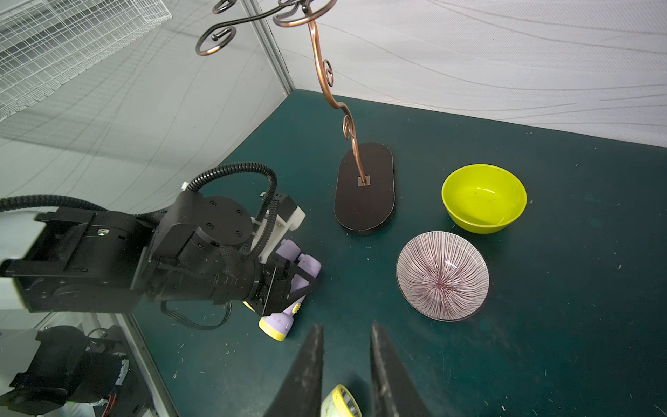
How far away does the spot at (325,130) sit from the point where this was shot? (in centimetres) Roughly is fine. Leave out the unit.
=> 66
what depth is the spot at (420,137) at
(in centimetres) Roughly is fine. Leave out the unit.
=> 54
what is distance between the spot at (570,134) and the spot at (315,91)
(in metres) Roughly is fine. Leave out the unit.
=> 0.68
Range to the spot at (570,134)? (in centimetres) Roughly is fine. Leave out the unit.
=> 43
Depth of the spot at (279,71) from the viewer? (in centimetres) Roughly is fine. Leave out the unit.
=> 80
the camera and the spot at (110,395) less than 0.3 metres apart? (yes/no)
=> No
